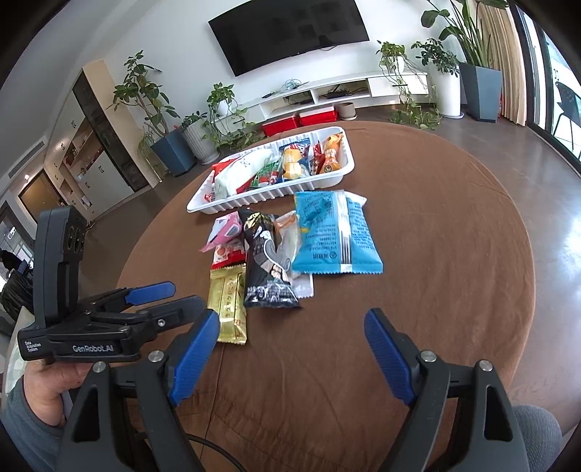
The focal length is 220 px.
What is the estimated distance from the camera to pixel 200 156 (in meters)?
2.070

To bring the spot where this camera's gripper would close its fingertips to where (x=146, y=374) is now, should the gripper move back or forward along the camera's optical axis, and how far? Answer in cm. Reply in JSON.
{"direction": "back", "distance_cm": 7.2}

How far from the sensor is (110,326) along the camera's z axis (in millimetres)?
98

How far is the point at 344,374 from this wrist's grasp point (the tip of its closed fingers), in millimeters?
63

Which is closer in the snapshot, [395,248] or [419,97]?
[395,248]

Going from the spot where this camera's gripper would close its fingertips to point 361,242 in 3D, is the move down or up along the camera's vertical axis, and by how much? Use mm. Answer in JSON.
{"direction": "up", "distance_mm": 45}

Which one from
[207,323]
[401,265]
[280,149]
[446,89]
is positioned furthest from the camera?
[446,89]

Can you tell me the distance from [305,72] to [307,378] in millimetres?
2285

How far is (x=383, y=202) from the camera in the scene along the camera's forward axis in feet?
0.793

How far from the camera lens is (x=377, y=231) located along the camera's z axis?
217 millimetres

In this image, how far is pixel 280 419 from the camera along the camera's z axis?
0.128 metres

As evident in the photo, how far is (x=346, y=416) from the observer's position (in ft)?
0.384

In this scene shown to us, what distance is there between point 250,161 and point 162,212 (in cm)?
27.7

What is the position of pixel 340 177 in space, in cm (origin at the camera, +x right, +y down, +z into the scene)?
(6.3, -9.8, 27.6)

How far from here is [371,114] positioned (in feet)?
5.394

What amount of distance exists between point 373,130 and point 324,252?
345mm

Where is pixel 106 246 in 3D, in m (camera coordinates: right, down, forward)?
(-2.219, -0.067, 1.996)

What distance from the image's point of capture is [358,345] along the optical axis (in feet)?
0.492

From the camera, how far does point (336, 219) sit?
194 mm

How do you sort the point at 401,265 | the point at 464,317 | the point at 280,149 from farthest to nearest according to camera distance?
the point at 280,149 → the point at 401,265 → the point at 464,317

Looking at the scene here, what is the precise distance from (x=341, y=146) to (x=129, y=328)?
34.6 centimetres

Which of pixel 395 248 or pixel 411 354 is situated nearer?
pixel 411 354

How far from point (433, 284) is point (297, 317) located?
12.0cm

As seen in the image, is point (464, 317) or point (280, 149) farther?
point (280, 149)

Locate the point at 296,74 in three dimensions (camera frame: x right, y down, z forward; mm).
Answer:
(40, -1667, 1609)

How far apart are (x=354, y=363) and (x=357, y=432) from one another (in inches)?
2.06

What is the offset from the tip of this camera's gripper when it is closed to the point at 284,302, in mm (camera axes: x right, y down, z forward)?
(-7, 4, 47)
